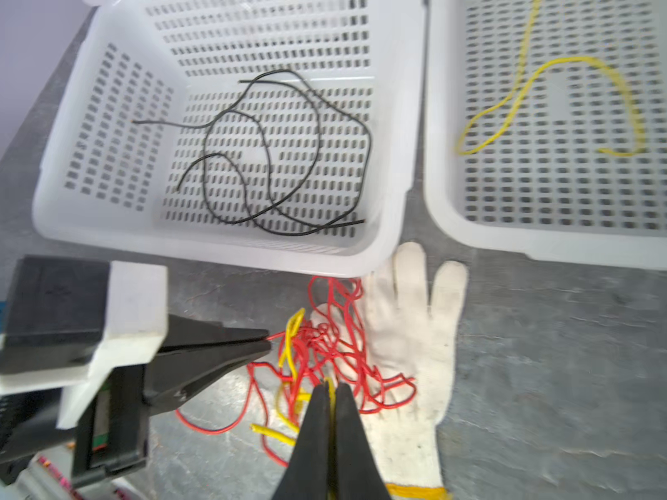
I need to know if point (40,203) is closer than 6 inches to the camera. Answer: no
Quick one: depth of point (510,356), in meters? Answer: 0.252
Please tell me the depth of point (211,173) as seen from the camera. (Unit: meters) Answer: 0.346
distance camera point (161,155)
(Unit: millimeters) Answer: 360
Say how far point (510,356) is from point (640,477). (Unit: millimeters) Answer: 111
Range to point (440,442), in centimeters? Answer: 25.1
